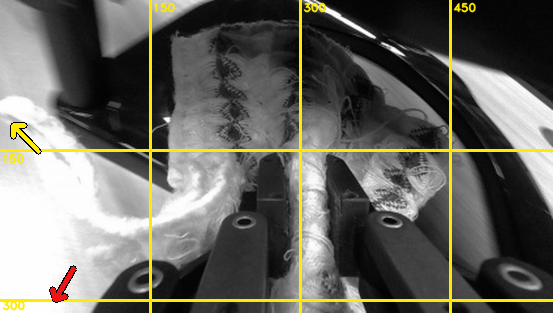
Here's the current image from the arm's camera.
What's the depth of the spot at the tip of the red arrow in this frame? around 84 millimetres
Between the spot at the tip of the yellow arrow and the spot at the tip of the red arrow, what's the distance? around 54 millimetres
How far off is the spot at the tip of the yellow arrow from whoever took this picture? around 87 millimetres
